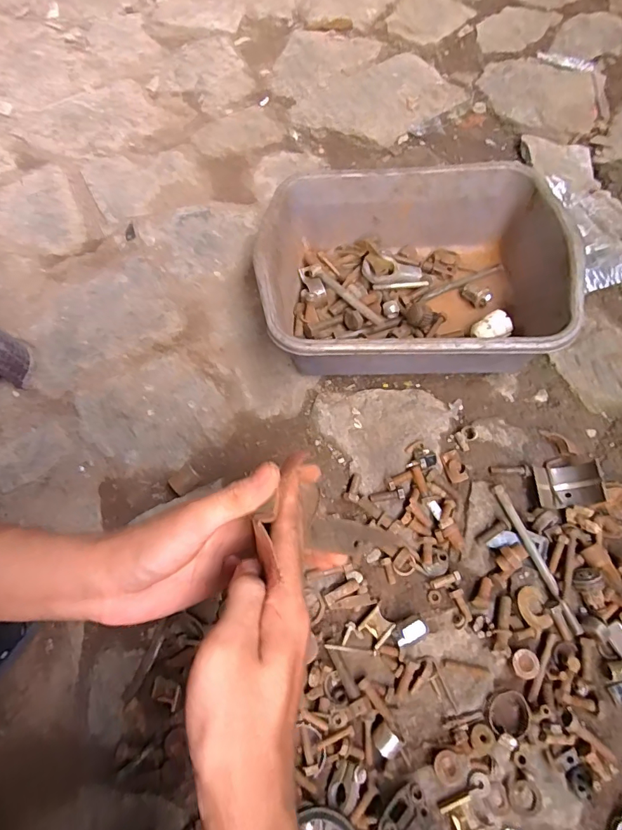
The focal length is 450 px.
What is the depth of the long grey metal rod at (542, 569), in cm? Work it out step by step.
Opposite edges: (495, 485), (579, 635)
Actual size ~ 17.9 cm
Size in the image = sqrt((579 - 495)**2 + (635 - 485)**2) = 172 px
Depth = focal length * actual size / size in the image = 450 * 17.9 / 172 = 46.8 cm
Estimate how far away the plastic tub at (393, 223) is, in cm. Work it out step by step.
Opposite edges: (255, 282), (583, 263)
Actual size ~ 40.3 cm
Size in the image = sqrt((583 - 255)**2 + (282 - 263)**2) = 329 px
Depth = focal length * actual size / size in the image = 450 * 40.3 / 329 = 55.1 cm
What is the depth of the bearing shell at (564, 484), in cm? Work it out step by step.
Opposite edges: (535, 484), (604, 484)
Actual size ~ 7.7 cm
Size in the image = 604 - 535 = 69 px
Depth = focal length * actual size / size in the image = 450 * 7.7 / 69 = 50.2 cm
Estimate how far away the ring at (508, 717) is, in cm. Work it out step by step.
Opposite edges: (513, 690), (513, 737)
Actual size ~ 4.4 cm
Size in the image = 737 - 690 = 47 px
Depth = focal length * actual size / size in the image = 450 * 4.4 / 47 = 42.1 cm
